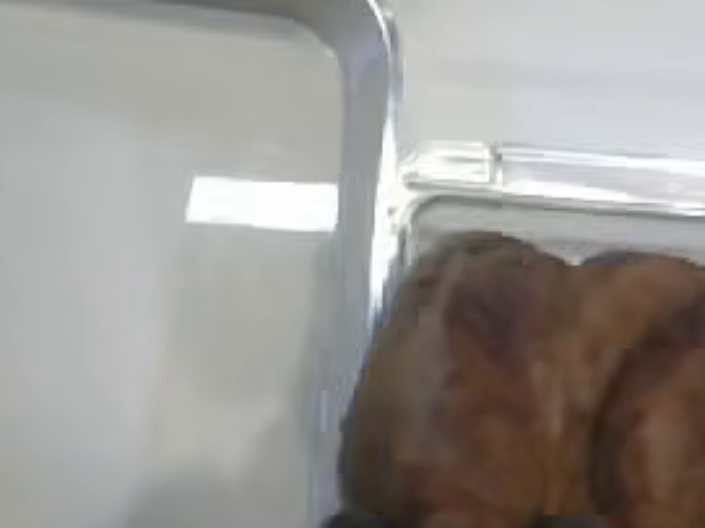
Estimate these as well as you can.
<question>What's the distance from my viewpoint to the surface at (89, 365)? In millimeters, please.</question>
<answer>That's 286 mm.</answer>
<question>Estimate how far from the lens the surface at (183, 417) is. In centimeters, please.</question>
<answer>I'd estimate 28.5 cm.</answer>
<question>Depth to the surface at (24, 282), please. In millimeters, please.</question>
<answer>288 mm.</answer>
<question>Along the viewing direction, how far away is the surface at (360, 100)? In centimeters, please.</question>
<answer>It's 29.6 cm away.</answer>
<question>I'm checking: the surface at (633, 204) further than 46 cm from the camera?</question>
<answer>no</answer>
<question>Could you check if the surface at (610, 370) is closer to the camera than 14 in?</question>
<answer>yes</answer>
